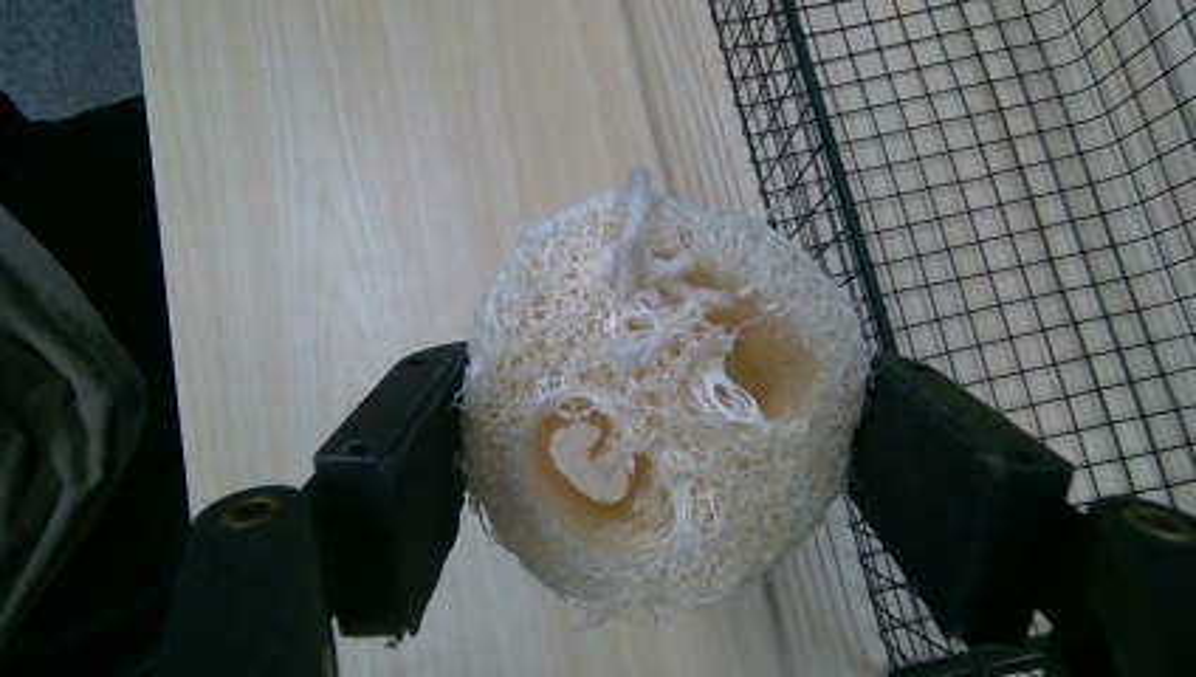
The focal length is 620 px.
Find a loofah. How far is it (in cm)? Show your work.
Position in the image: (669, 356)
Endpoints: (564, 592), (751, 219)
Size in pixels = √((751 − 564)² + (592 − 219)²) = 417 px
Actual size ≈ 5.2 cm
Depth = focal length × actual size / size in pixels = 620 × 5.2 / 417 = 7.7 cm
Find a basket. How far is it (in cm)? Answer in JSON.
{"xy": [968, 131], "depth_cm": 25.1}
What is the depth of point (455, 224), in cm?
25.0
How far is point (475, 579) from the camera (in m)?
0.227
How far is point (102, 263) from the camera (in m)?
0.343
